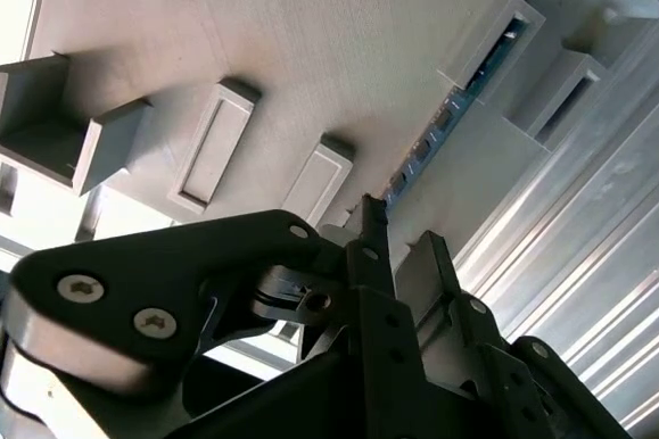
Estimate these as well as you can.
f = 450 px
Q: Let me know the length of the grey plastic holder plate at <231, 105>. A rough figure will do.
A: About 6cm, I think.
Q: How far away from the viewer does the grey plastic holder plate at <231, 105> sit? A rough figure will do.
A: It's roughly 18cm from the lens.
